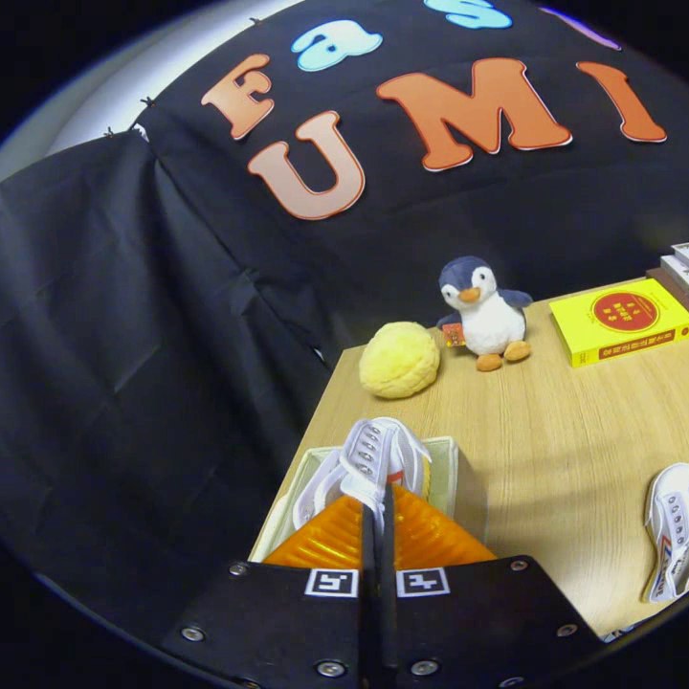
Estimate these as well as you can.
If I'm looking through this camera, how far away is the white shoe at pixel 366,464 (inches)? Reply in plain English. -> The distance between the lens and the white shoe at pixel 366,464 is 5.8 inches.
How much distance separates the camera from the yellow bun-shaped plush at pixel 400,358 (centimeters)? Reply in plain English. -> Measured from the camera, the yellow bun-shaped plush at pixel 400,358 is 54.2 centimeters away.
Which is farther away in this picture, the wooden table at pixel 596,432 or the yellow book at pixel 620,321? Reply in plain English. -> Between the yellow book at pixel 620,321 and the wooden table at pixel 596,432, the one that lies farther from the camera is the yellow book.
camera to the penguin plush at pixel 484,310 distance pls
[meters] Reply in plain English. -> In this image, the depth of the penguin plush at pixel 484,310 is roughly 0.513 meters.
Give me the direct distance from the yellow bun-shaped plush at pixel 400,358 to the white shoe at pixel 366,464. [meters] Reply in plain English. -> The 3D distance between the yellow bun-shaped plush at pixel 400,358 and the white shoe at pixel 366,464 comes to 0.402 meters.
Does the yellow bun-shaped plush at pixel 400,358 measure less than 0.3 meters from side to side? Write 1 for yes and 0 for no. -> 1
